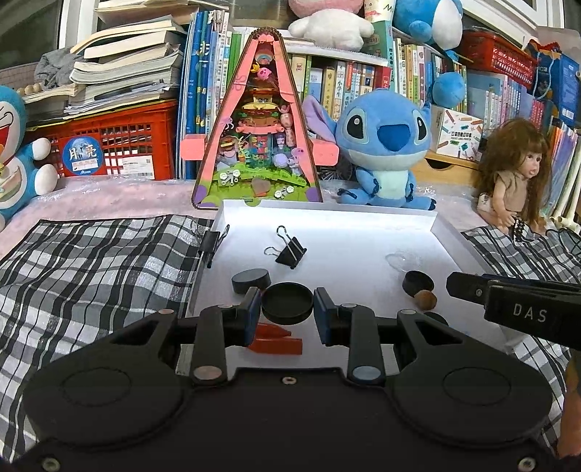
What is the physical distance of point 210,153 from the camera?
0.332m

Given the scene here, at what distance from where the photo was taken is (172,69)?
13.08 inches

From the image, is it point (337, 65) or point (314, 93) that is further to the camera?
point (314, 93)

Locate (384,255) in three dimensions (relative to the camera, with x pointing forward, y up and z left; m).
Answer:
(0.298, -0.031, -0.109)

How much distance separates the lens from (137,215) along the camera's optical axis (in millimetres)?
323

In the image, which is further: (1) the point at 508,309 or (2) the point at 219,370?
(1) the point at 508,309

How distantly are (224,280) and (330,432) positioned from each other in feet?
0.696

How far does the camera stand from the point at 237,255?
27.4 cm

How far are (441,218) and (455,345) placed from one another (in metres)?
0.325

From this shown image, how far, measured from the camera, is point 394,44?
1.351 ft

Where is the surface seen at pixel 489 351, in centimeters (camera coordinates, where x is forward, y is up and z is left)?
(5.6, -3.5, -5.8)

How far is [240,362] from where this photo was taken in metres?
0.174

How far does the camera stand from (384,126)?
325 mm

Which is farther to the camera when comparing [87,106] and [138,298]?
[87,106]

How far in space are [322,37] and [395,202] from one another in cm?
31.7

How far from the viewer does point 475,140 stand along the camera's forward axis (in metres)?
0.457

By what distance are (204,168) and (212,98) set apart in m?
0.136

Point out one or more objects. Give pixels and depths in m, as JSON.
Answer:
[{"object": "black round lid", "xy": [288, 302], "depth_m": 0.160}, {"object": "red block", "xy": [277, 341], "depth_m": 0.184}, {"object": "white tray", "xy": [363, 214], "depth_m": 0.338}]
